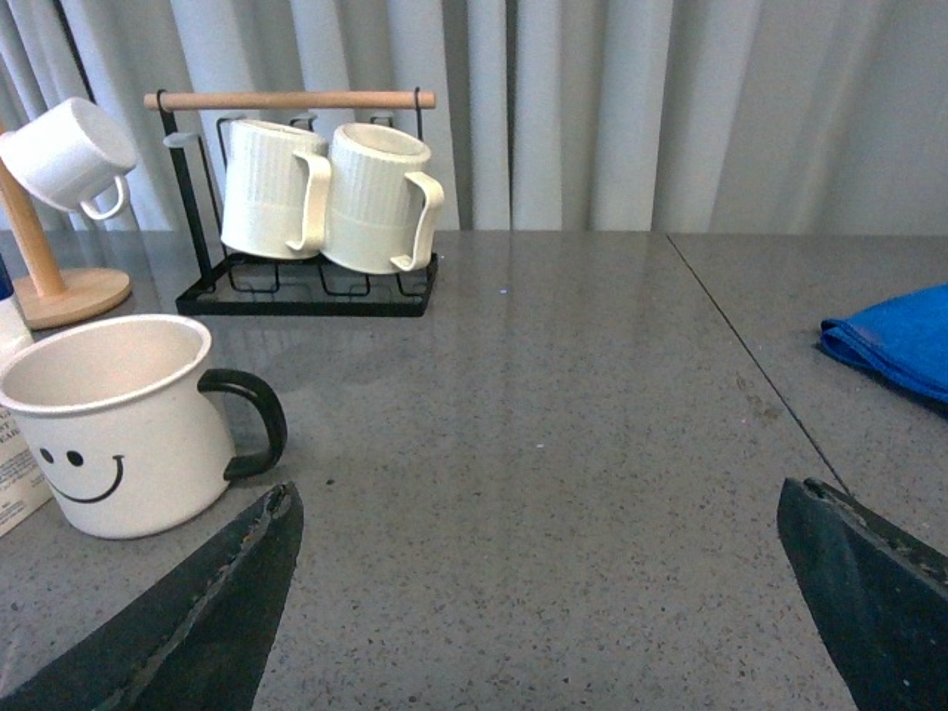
(1) Looking at this frame, how far are the fingertips from the cup? A rough figure will do.
Solution: 0.22 m, roughly.
(2) What's the sideways correction so the jaws line up with the blue cloth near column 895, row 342? A rough figure will do.
Solution: Approximately 0.28 m right.
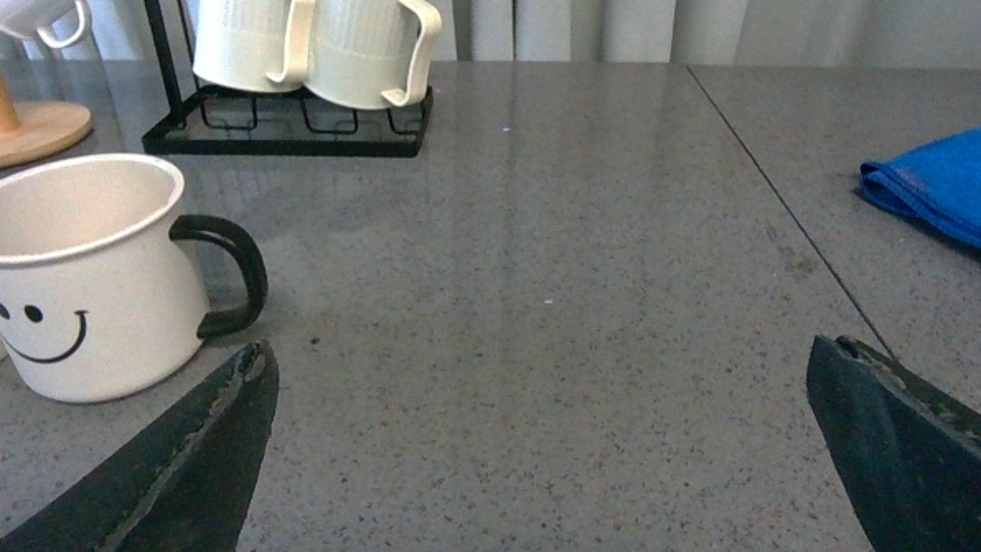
(3) Looking at this frame, how far are the fingertips from the cup? A rough figure will do.
Solution: 0.21 m, roughly.
(4) What's the sideways correction so the jaws line up with the blue cloth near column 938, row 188? A rough figure will do.
Solution: Approximately 0.28 m right.
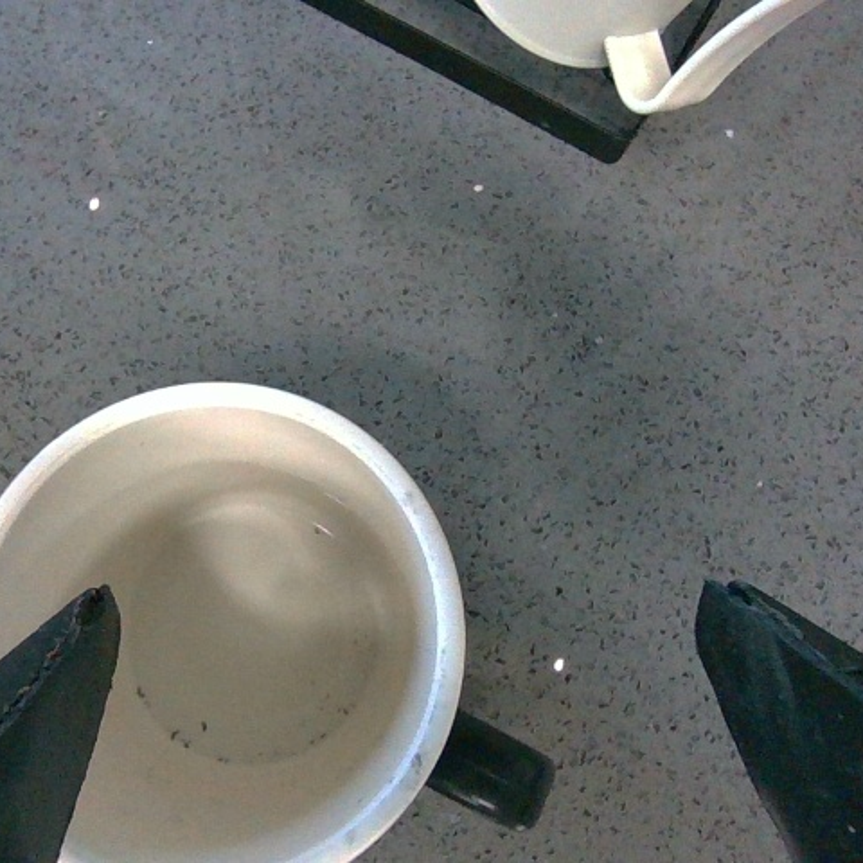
(5) Looking at this frame, how far are the fingertips from the cup near column 204, row 628? A rough figure will do.
Solution: 0.13 m, roughly.
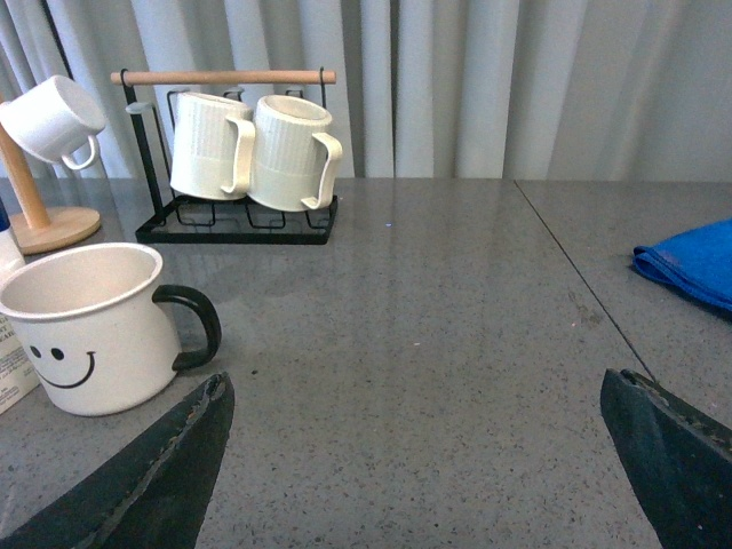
(6) Looking at this frame, how far are the fingertips from the cup? A rough figure will do.
Solution: 0.22 m, roughly.
